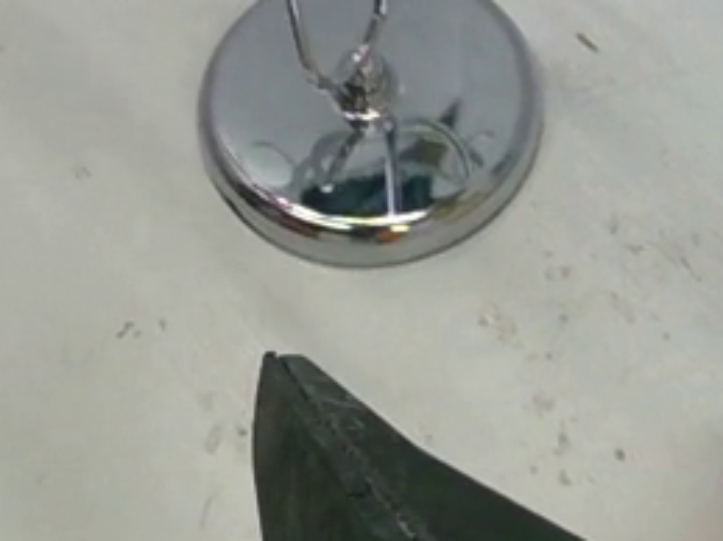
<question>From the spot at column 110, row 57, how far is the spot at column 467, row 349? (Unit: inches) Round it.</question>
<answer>approx. 9 inches</answer>
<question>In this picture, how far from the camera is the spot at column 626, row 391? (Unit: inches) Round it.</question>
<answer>approx. 20 inches</answer>
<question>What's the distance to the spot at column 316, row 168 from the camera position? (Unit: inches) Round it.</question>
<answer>approx. 21 inches</answer>
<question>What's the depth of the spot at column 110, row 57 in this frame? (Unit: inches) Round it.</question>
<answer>approx. 23 inches</answer>
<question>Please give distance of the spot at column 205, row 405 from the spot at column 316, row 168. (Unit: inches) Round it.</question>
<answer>approx. 4 inches</answer>
